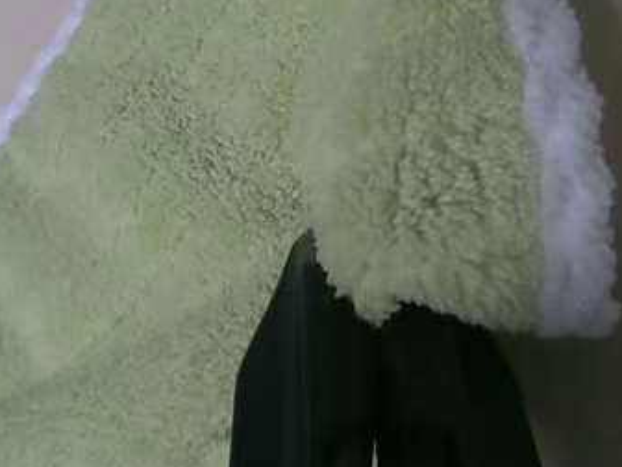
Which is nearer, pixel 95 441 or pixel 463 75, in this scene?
pixel 463 75

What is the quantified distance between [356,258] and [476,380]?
2.3cm

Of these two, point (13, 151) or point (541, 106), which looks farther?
point (13, 151)

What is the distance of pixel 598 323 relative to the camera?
10.6 centimetres

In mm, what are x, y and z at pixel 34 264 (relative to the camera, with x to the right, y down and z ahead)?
(-65, 7, 170)

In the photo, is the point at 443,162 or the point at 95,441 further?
the point at 95,441

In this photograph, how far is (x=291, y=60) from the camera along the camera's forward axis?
0.13m

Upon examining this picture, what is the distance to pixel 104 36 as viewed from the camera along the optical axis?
158 mm

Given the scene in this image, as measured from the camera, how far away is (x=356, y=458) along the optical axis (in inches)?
3.42

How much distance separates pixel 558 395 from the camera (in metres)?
0.14

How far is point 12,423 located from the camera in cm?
17.5

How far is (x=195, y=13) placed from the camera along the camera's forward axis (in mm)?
146

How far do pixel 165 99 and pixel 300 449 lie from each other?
3.59 inches

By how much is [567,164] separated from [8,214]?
13.1 cm

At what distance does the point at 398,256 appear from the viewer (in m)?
0.10

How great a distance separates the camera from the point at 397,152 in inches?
4.19

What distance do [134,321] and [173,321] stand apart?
1.1 centimetres

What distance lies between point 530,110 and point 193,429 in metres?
0.09

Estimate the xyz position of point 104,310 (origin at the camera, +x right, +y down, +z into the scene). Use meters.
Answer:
(-0.045, 0.017, 0.161)

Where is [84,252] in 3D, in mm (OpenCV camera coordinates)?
(-51, 4, 162)
